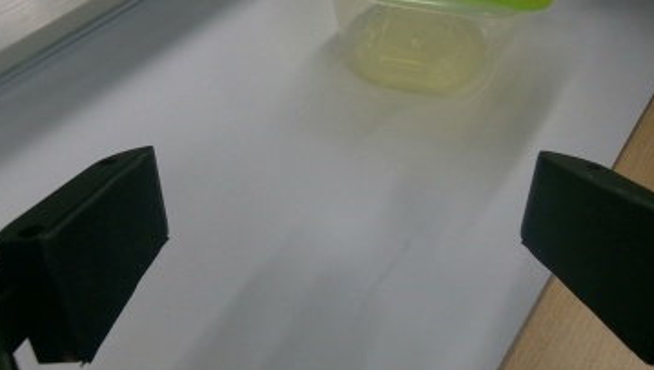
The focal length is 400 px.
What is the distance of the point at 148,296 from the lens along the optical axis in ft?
0.442

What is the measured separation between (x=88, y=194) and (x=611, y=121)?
20.3 centimetres

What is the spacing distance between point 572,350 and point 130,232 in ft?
0.488

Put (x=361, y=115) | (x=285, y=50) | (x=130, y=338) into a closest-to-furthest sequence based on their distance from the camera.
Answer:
1. (x=130, y=338)
2. (x=361, y=115)
3. (x=285, y=50)

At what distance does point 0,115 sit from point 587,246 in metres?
0.225

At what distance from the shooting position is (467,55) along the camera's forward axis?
7.76 inches

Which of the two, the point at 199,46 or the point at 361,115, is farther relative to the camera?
the point at 199,46

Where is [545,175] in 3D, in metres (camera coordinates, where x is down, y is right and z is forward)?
(-0.002, 0.047, 0.087)

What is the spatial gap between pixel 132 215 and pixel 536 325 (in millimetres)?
134

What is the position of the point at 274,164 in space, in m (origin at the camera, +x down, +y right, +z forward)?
(-0.008, -0.022, 0.163)

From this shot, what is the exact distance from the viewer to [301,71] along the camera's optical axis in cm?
19.0

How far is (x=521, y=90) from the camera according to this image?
0.610 feet

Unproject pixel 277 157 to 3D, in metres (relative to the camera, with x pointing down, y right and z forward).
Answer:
(-0.011, -0.021, 0.164)

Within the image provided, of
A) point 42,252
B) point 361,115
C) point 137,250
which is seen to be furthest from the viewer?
point 361,115

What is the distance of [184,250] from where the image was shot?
0.143 metres

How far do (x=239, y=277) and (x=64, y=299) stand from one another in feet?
0.247

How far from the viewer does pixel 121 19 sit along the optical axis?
0.682 ft

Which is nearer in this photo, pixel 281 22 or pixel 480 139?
pixel 480 139

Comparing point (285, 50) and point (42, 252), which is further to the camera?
point (285, 50)

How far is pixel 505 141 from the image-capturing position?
17.1cm

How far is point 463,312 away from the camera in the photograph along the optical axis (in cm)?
13.4

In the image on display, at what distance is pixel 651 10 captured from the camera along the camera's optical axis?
21.8 centimetres

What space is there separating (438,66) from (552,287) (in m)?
0.110
